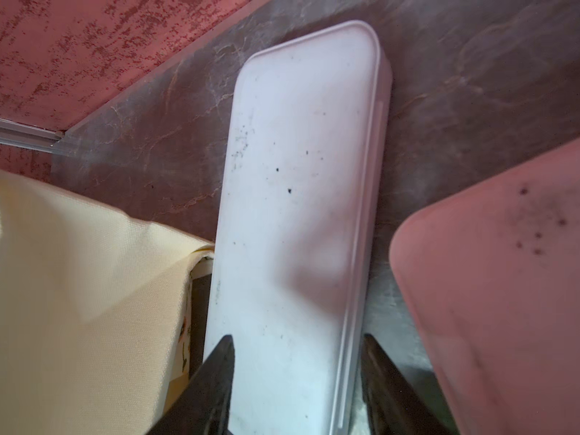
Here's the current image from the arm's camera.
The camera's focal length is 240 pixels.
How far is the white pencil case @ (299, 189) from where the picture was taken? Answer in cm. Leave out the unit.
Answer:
11.7
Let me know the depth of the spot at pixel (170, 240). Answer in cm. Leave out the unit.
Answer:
15.1
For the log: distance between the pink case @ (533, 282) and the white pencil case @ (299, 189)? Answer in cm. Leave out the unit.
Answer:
8.6
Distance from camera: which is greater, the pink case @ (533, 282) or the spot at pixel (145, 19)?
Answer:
spot at pixel (145, 19)
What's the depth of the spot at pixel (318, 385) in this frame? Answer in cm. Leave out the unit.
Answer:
10.7
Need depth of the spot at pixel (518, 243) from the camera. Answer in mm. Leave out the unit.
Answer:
72
